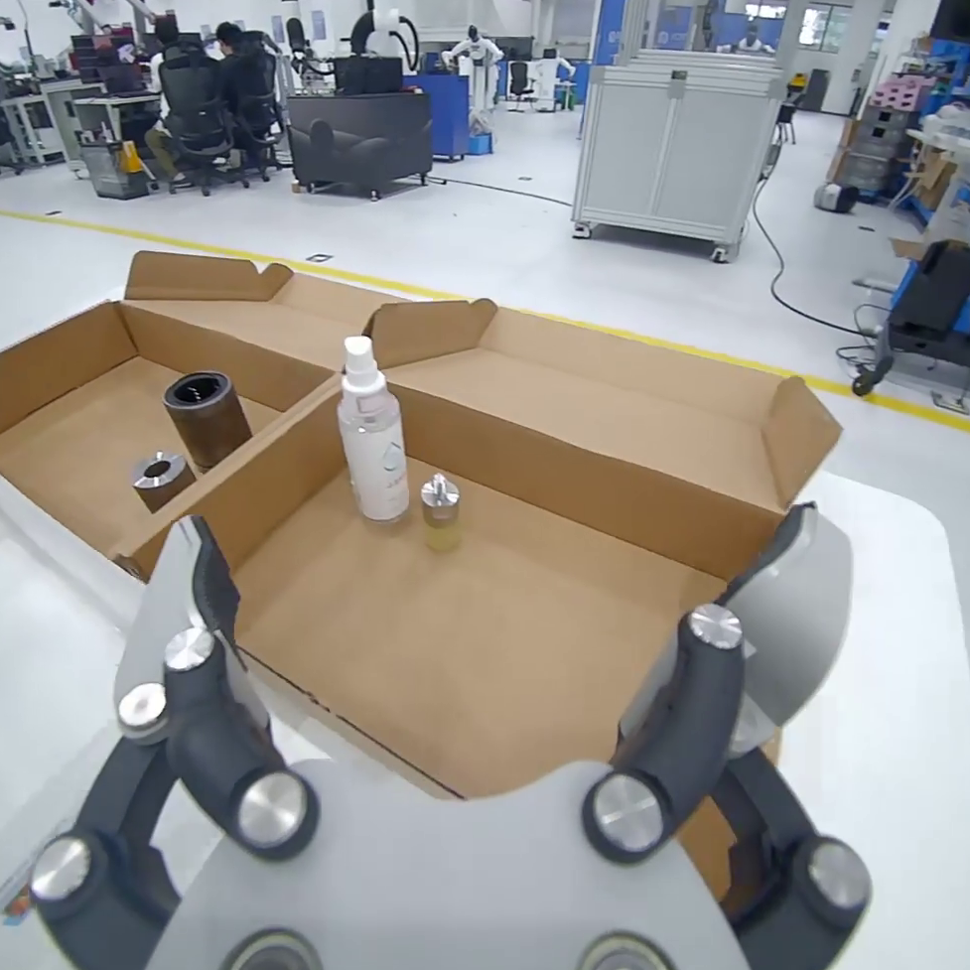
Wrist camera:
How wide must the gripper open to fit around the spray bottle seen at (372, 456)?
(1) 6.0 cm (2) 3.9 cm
2
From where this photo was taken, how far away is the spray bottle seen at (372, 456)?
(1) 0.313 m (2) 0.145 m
1
